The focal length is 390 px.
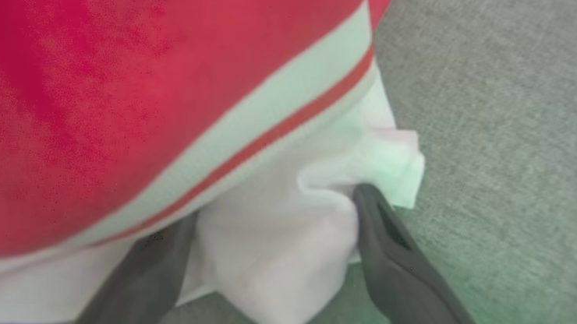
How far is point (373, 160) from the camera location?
98 mm

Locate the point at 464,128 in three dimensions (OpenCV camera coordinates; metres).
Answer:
(0.047, -0.009, 0.106)

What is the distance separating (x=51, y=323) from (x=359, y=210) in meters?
0.081

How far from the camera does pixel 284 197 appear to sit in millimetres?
91

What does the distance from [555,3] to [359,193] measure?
0.088m

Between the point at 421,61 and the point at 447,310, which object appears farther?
the point at 421,61

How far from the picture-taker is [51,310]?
0.095m

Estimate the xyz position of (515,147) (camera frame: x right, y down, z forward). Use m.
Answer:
(0.060, -0.004, 0.106)

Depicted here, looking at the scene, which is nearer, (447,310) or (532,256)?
(447,310)

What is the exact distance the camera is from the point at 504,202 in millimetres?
103

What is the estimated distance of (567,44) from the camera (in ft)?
0.375

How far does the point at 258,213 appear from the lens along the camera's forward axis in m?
0.091

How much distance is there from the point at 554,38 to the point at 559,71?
0.035 ft

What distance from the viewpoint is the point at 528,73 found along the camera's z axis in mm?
111

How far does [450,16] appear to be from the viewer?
0.368 feet
